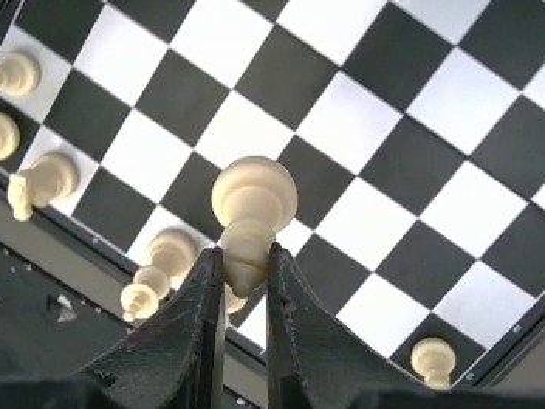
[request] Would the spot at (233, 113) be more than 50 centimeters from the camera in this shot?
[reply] No
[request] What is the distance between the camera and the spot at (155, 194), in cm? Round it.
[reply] 30 centimeters
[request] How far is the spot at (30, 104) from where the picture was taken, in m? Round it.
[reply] 0.30 meters
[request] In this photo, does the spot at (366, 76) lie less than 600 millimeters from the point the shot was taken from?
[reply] Yes
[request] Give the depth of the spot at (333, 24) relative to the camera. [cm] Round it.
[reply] 26 centimeters
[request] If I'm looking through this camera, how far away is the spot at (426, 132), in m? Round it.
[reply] 0.27 meters
